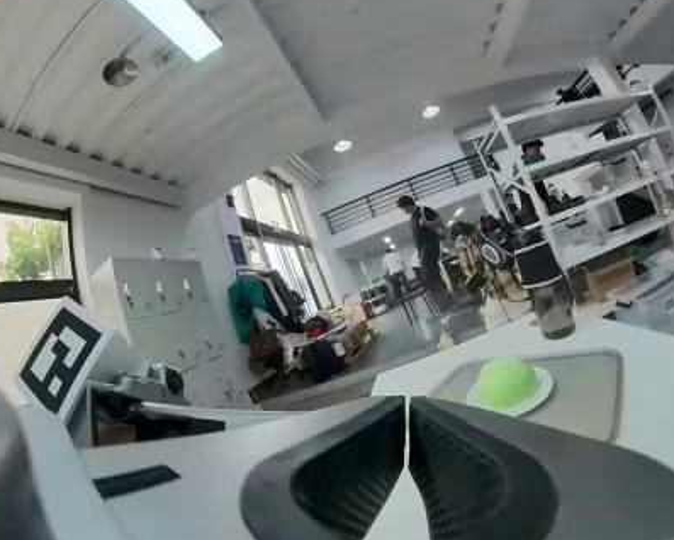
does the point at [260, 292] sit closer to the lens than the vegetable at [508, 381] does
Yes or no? No.
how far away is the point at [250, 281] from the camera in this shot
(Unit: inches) 129.7 inches.
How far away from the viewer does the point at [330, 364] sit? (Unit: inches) 106.9 inches.
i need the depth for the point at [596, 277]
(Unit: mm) 1318 millimeters.
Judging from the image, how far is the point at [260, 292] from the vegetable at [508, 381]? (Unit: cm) 320.0 centimeters.
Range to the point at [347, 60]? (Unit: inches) 74.8 inches.
